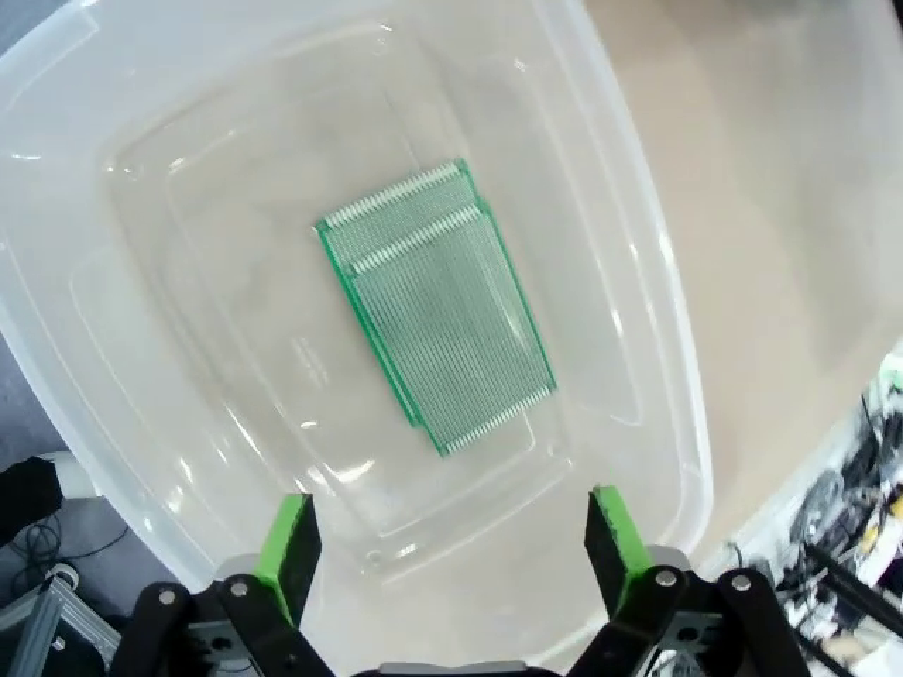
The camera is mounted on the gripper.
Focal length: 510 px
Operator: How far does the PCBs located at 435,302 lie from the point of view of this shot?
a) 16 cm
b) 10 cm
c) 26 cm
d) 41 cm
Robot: c
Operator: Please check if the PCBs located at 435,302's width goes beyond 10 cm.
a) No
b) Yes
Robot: a
